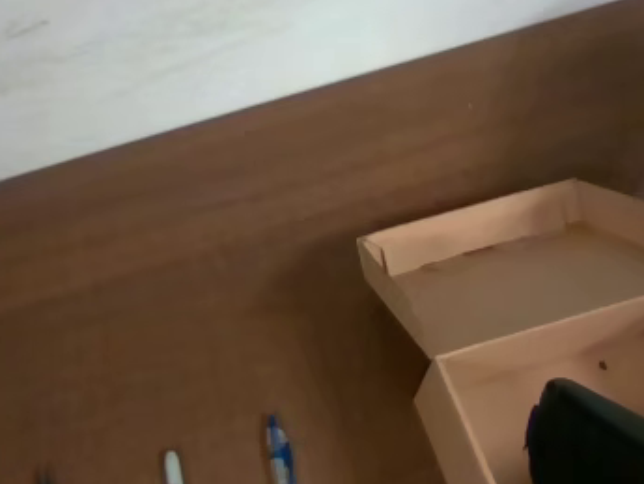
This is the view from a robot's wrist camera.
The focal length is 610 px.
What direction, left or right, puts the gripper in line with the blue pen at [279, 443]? right
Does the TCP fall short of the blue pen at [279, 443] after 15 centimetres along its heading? Yes
